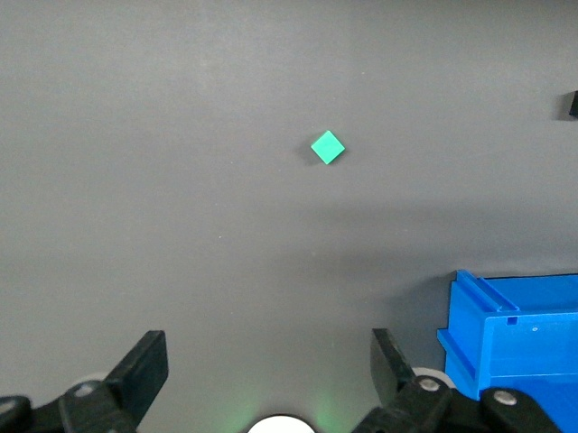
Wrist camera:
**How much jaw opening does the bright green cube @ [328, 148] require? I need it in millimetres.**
~36 millimetres

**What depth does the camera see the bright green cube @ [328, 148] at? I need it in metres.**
~0.533 metres

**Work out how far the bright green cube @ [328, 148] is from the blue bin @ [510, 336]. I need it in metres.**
~0.453 metres

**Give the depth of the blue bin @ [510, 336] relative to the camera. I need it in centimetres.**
~60.1 centimetres

